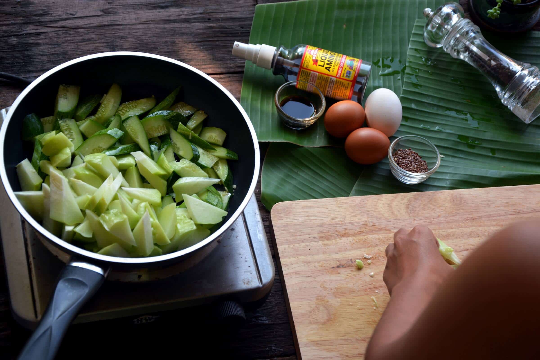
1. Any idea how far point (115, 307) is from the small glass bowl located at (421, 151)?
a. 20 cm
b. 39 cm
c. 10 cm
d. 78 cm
b
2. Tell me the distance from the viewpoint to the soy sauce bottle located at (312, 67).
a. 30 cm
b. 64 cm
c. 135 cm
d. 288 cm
b
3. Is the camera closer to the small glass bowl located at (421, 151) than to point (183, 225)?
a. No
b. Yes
a
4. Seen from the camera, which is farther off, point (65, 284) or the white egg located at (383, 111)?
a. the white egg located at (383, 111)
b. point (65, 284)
a
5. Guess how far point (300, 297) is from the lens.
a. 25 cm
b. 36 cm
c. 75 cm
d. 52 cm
d
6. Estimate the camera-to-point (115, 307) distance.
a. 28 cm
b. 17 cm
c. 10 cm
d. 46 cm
d
